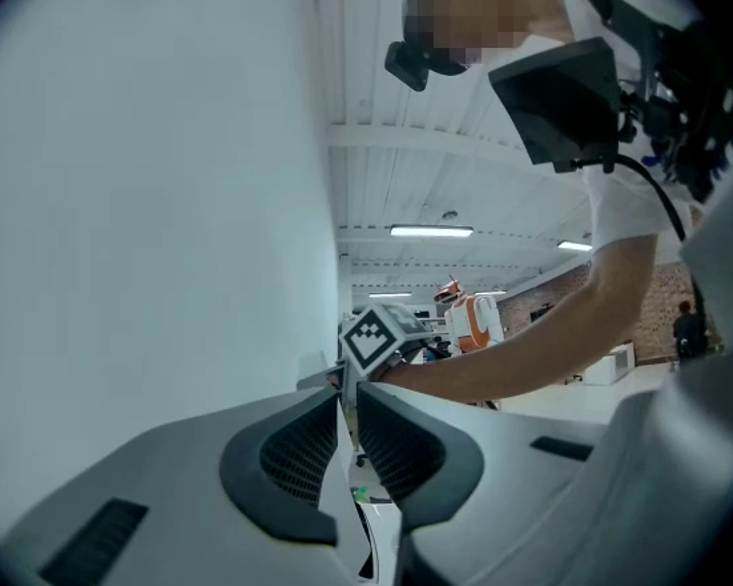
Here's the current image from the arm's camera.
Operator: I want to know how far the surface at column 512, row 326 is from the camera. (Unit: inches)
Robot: Estimated at 213.2 inches.
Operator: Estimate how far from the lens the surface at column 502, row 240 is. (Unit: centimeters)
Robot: Its depth is about 347.4 centimeters.
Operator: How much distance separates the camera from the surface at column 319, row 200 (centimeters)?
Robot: It's 128.8 centimeters away.
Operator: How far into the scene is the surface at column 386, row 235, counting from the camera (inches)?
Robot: Around 126.0 inches.
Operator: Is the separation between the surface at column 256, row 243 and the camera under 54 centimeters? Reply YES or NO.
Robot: YES
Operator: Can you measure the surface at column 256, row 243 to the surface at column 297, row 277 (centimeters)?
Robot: 35.2 centimeters
